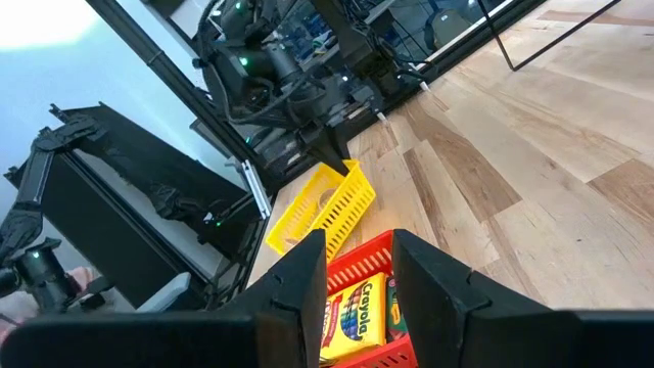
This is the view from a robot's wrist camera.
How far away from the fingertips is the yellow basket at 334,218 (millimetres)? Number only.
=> 324
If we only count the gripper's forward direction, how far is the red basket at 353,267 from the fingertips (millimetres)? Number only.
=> 171
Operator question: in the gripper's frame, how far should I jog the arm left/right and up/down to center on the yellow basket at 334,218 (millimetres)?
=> 11 to the left / 135 down
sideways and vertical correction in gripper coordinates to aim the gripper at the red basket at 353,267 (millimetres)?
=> 6 to the right / 126 down
